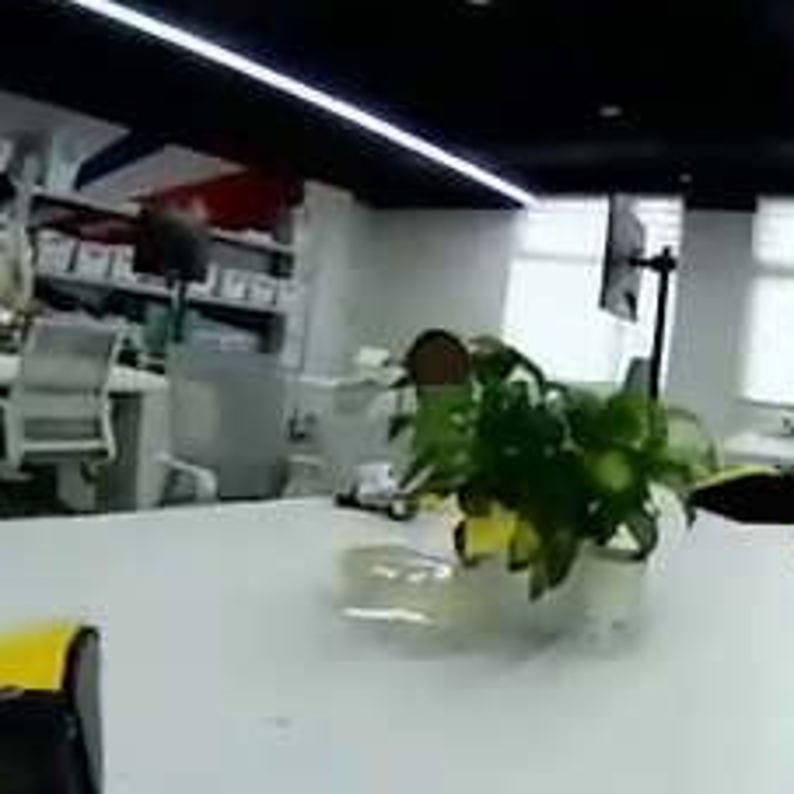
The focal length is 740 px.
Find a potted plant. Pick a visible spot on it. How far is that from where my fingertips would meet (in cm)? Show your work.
Where the fingertips would meet: pixel (475, 584), depth ≈ 12.4 cm
Potted plant: pixel (557, 470), depth ≈ 76.5 cm
Forward = object depth - fingertip depth = 76.5 - 12.4 = 64.1 cm
Right of the fingertips ≈ 7.4 cm
Down from the fingertips ≈ 13.0 cm
Distance = sqrt(forward^2 + right^2 + down^2) = sqrt(64.1^2 + 7.4^2 + 13.0^2) = 65.8 cm
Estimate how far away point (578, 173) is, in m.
6.170
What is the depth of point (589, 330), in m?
6.088
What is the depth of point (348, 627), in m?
0.750
